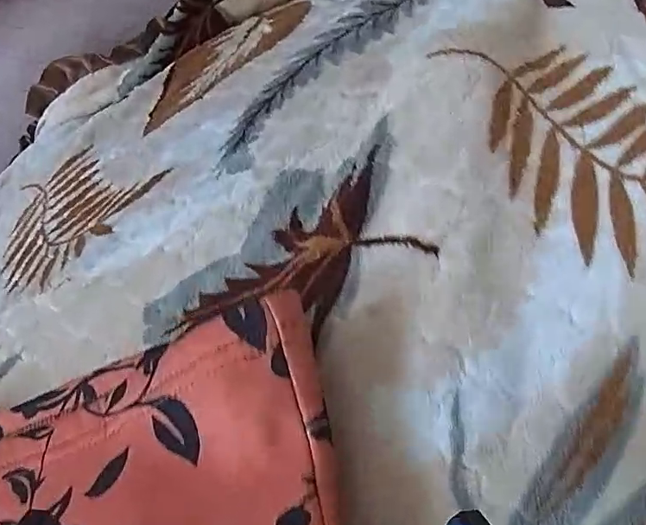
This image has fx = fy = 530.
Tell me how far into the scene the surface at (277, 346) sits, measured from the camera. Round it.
17cm.

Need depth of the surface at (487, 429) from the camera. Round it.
15cm.

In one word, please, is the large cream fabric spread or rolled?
Spread

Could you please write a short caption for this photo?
A coral fabric item with dark leaves lies on a cream, leaf-patterned blanket.

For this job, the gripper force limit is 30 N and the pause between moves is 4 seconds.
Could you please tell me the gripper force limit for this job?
The gripper force limit is 30 N.

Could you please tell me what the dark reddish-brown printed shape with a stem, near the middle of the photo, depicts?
A leaf

